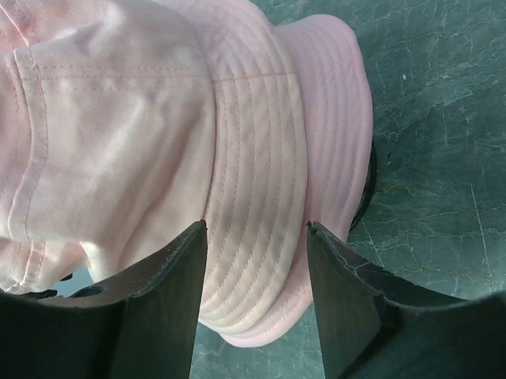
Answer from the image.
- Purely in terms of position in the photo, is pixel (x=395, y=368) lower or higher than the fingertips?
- lower
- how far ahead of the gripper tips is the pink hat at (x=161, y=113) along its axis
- 4.1 cm
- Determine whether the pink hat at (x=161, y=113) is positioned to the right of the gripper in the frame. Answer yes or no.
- no
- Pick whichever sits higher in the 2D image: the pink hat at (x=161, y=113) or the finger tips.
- the pink hat at (x=161, y=113)
